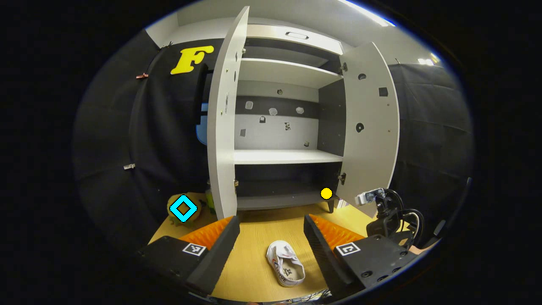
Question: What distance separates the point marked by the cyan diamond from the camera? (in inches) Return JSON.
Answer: {"value_in": 17.3}

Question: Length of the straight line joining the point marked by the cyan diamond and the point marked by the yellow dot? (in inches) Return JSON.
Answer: {"value_in": 25.7}

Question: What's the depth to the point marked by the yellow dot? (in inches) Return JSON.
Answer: {"value_in": 22.8}

